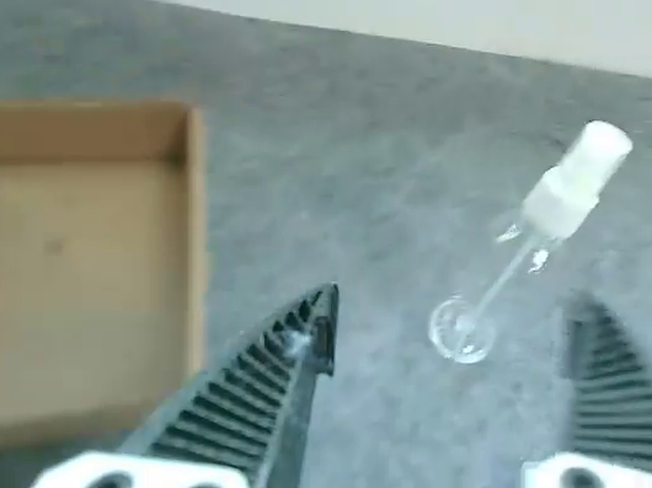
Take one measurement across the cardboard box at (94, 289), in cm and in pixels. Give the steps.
Actual size ≈ 15.8 cm
Edges: (94, 103), (94, 432)
Apparent size = 432 - 103 = 329 px
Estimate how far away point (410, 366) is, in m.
0.282
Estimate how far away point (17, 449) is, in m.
0.223
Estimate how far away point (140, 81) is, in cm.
35.5
